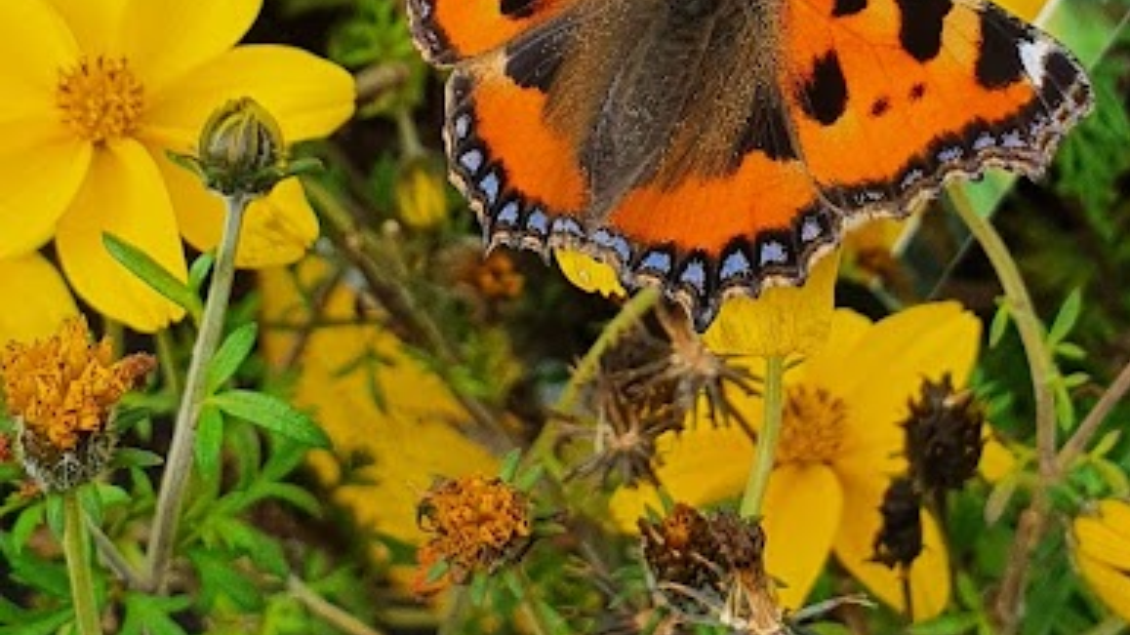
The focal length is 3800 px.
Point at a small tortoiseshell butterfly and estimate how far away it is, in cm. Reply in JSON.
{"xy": [695, 71], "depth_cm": 26.8}
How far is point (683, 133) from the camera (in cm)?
26.4
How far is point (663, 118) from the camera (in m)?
0.266
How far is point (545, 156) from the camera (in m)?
0.269
